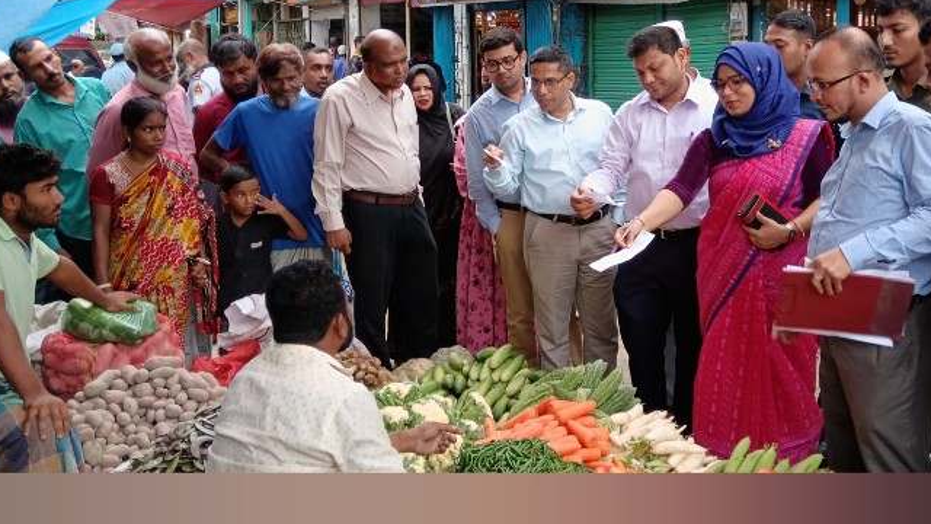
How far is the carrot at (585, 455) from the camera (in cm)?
398.3
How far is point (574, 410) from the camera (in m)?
4.283
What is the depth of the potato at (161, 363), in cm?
459.0
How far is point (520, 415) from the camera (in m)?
4.410
